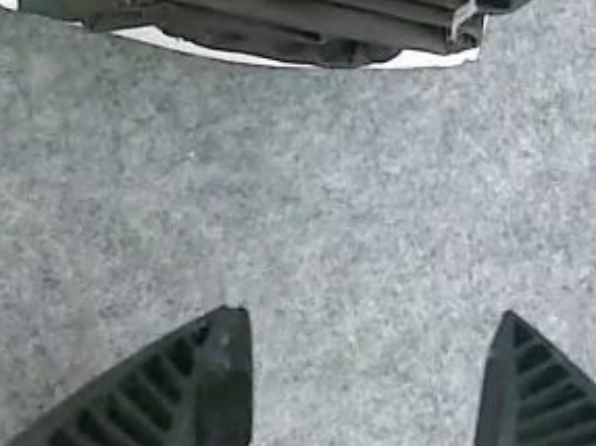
Behind point (299, 57), at a greater camera distance, sits point (534, 249), by 4.6 cm.
Judging by eye, point (63, 255) is 24.0 cm from the camera.
The distance between the camera and point (486, 86) comes out to 26.2 cm.
